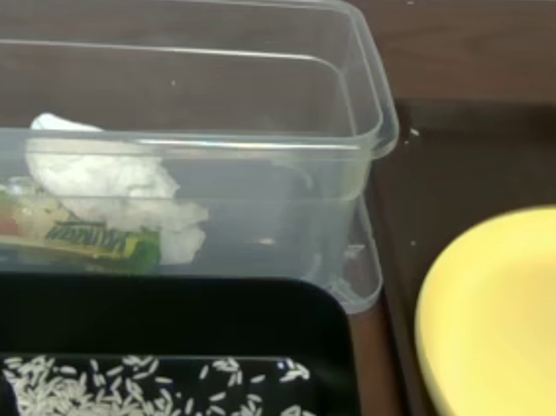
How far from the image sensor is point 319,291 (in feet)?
0.843

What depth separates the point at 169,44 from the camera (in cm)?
33.5

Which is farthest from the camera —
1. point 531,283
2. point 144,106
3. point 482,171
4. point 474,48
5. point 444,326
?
point 474,48

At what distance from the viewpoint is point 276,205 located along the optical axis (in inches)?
10.42

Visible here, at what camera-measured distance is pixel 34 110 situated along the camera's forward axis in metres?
0.360

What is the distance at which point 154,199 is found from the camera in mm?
259

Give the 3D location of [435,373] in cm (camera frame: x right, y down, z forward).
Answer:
(6.5, 6.8, 26.4)

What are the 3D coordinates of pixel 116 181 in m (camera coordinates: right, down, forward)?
(-0.061, -0.010, 0.248)

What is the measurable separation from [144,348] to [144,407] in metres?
0.026

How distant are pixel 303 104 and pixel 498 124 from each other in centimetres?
15.1

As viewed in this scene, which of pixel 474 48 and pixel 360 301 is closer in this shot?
pixel 360 301

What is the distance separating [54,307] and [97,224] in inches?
1.43

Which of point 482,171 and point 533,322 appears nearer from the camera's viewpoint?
point 533,322

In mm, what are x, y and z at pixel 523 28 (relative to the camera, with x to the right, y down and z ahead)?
(223, -163, 561)

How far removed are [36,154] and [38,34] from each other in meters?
0.124

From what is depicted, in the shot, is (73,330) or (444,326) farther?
(444,326)

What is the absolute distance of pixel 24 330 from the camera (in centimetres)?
26.5

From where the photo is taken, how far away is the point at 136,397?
259 millimetres

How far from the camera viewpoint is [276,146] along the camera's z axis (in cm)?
23.6

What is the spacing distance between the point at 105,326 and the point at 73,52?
153mm

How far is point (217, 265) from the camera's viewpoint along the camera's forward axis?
291 millimetres

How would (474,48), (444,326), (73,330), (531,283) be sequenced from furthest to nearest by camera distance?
(474,48)
(531,283)
(444,326)
(73,330)

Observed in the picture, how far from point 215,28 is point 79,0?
0.225ft
